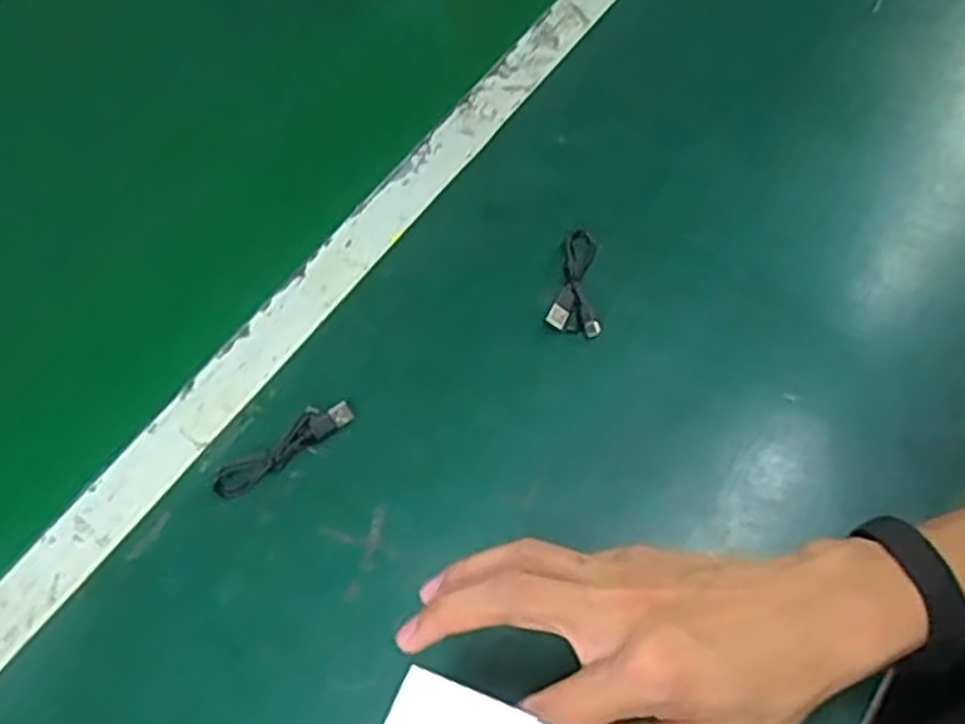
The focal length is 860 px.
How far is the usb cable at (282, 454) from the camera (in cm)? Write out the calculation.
Edges: (214, 492), (349, 403)
True size ≈ 9.8 cm
Size in pixels = √((349 - 214)² + (492 - 403)²) = 162 px
Depth = focal length × true size / size in pixels = 860 × 9.8 / 162 = 52.0 cm
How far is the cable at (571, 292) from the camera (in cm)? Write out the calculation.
Edges: (586, 231), (560, 333)
True size ≈ 7.0 cm
Size in pixels = √((586 - 560)² + (333 - 231)²) = 105 px
Depth = focal length × true size / size in pixels = 860 × 7.0 / 105 = 57.3 cm
